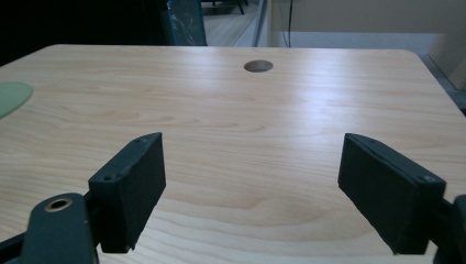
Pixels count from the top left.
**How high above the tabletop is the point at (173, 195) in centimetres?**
Approximately 0.0 cm.

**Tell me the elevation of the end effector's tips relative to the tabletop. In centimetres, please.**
Approximately 10.0 cm.

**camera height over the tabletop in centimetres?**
Approximately 17.7 cm.

